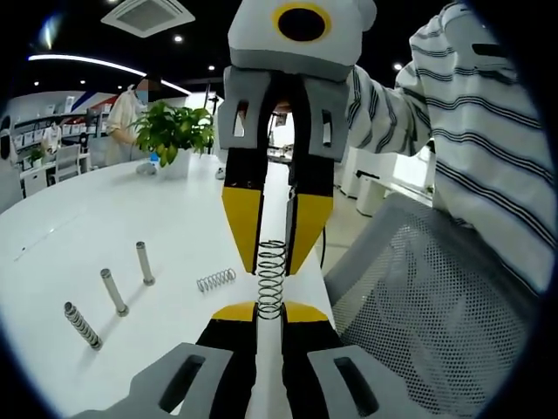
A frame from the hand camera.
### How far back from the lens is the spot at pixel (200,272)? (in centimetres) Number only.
23.4

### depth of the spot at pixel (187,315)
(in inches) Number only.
6.4

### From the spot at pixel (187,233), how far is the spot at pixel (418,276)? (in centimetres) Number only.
37.2

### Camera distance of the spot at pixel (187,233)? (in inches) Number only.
12.7

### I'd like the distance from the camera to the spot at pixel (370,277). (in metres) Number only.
0.222

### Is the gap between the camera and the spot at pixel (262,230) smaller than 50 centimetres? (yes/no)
yes

